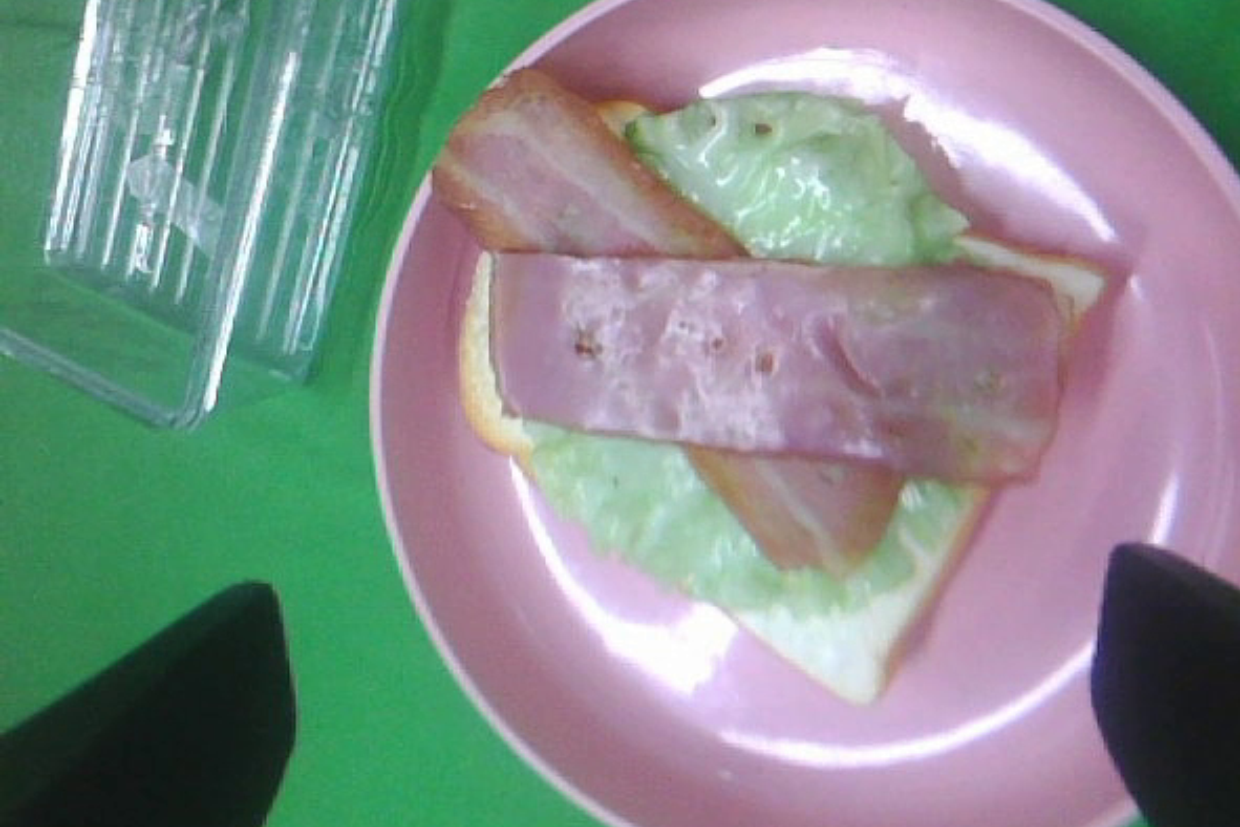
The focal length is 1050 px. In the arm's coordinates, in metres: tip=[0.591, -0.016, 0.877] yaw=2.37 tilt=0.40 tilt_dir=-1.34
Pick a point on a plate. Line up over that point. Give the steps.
Plate: at (968, 781)
Spot straight below the gripper: (828, 443)
Gap right in the image ~ 0.030 m
Gap up in the image ~ -0.078 m
Image right, in the arm's axes = (cos(yaw), sin(yaw)) = (cos(2.37), sin(2.37)) = (-0.717, 0.697)
Image up, in the arm's axes = (-sin(yaw), cos(yaw)) = (-0.697, -0.717)
Move = gap right * image right + gap up * image up = 0.030 * (-0.717, 0.697) + (-0.078) * (-0.697, -0.717) = (0.033, 0.077) m
Goal = tip + move = (0.591, -0.016) + (0.033, 0.077) = (0.624, 0.061) m
Length of the move = sqrt(0.033**2 + 0.077**2) = 0.084 m
Lined up before moving (within 0.02 m)? 0.084 >= 0.02, so no
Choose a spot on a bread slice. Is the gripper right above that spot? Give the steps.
Bread slice: at (850, 647)
Spot straight below the gripper: (828, 443)
Gap right in the image ~ 0.005 m
Gap up in the image ~ -0.045 m
Image right, in the arm's axes = (cos(yaw), sin(yaw)) = (cos(2.37), sin(2.37)) = (-0.717, 0.697)
Image up, in the arm's axes = (-sin(yaw), cos(yaw)) = (-0.697, -0.717)
Move = gap right * image right + gap up * image up = 0.005 * (-0.717, 0.697) + (-0.045) * (-0.697, -0.717) = (0.028, 0.036) m
Goal = tip + move = (0.591, -0.016) + (0.028, 0.036) = (0.619, 0.020) m
Length of the move = sqrt(0.028**2 + 0.036**2) = 0.046 m
Lined up (within 0.02 m)? 0.046 >= 0.02, so no
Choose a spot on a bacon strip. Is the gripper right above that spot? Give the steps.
Bacon strip: at (533, 168)
Spot straight below the gripper: (828, 443)
Gap right in the image ~ -0.071 m
Gap up in the image ~ 0.058 m
Image right, in the arm's axes = (cos(yaw), sin(yaw)) = (cos(2.37), sin(2.37)) = (-0.717, 0.697)
Image up, in the arm's axes = (-sin(yaw), cos(yaw)) = (-0.697, -0.717)
Move = gap right * image right + gap up * image up = -0.071 * (-0.717, 0.697) + 0.058 * (-0.697, -0.717) = (0.010, -0.091) m
Goal = tip + move = (0.591, -0.016) + (0.010, -0.091) = (0.601, -0.107) m
Length of the move = sqrt(0.010**2 + (-0.091)**2) = 0.092 m
Lined up (within 0.02 m)? 0.092 >= 0.02, so no
